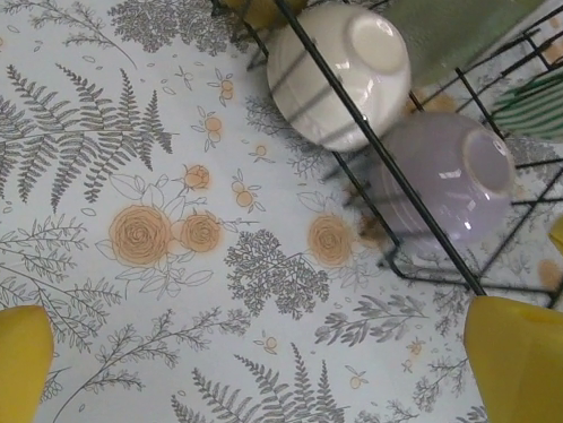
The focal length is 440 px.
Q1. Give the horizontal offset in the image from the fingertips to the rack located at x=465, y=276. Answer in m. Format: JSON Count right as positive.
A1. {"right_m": 0.121}

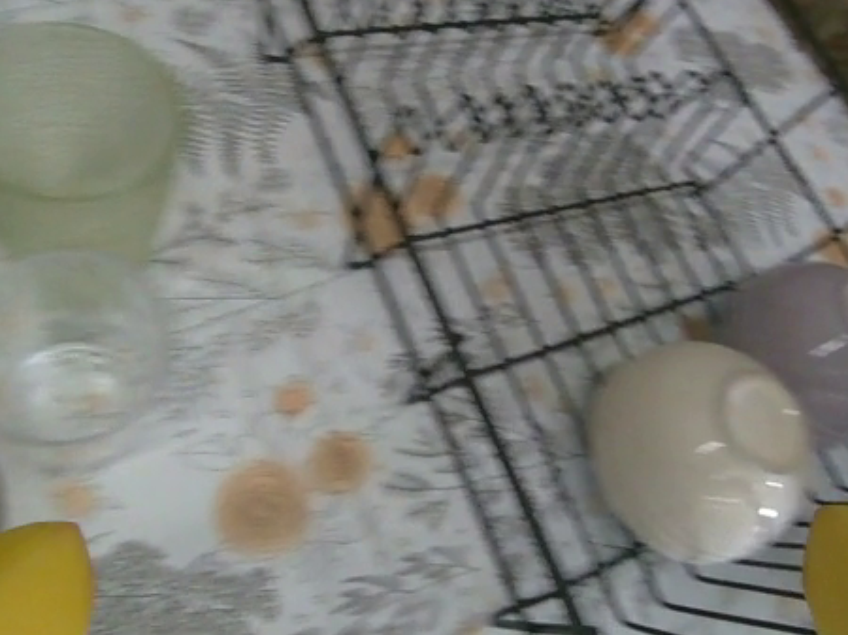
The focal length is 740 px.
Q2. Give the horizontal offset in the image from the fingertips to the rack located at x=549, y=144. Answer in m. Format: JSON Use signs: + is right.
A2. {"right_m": 0.079}

